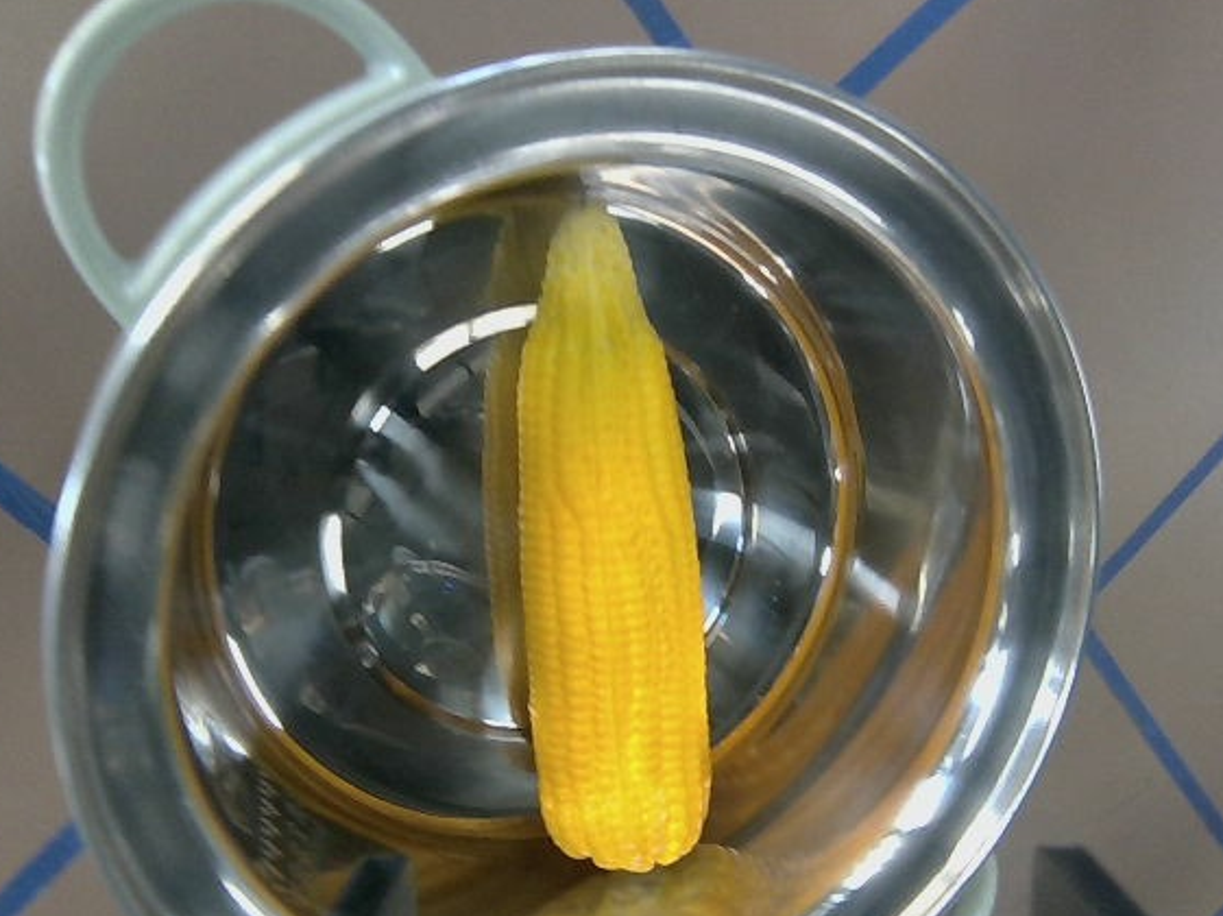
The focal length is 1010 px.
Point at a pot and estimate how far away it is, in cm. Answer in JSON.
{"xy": [277, 698], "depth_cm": 26.9}
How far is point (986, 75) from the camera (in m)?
0.357
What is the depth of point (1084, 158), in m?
0.381
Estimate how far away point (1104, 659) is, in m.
0.456
